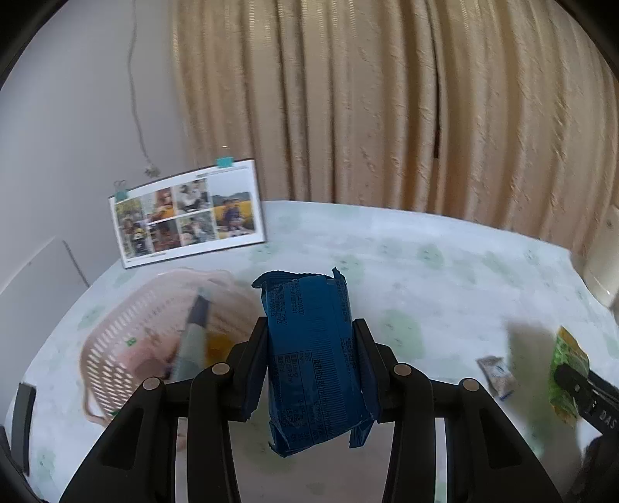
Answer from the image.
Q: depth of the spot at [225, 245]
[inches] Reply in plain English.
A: From the lens, the spot at [225, 245] is about 15 in away.
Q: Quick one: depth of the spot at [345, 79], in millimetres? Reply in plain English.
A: The spot at [345, 79] appears at a camera distance of 570 mm.
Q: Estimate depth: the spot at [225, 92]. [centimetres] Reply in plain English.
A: Relative to the camera, the spot at [225, 92] sits at a depth of 75 cm.
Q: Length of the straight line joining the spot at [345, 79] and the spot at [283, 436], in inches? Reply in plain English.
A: The spot at [345, 79] and the spot at [283, 436] sit about 32 in from each other.
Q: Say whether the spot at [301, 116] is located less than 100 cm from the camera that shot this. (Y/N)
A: Y
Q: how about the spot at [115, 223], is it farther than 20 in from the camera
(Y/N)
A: N
